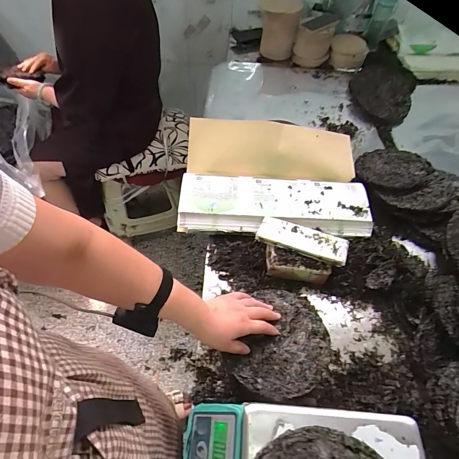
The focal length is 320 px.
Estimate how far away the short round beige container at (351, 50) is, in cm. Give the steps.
Opposite edges: (330, 52), (368, 52)
Physical size: about 15.6 cm
Apparent size = 368 - 330 = 38 px
Distance = focal length * physical size / apparent size = 320 * 15.6 / 38 = 131.4 cm
